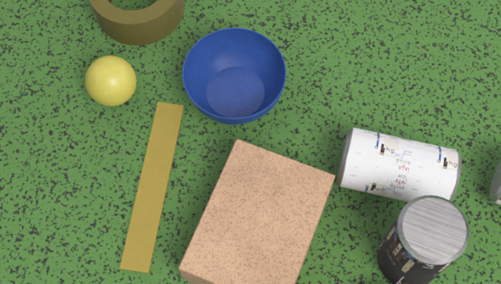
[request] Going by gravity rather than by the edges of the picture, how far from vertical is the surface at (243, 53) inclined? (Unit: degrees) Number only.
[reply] 37
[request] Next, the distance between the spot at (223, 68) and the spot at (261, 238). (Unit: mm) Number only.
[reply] 235
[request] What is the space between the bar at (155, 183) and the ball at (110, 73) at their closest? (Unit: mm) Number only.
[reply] 31
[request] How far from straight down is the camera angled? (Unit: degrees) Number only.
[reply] 23
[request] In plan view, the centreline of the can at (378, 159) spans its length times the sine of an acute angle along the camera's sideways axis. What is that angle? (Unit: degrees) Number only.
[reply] 75
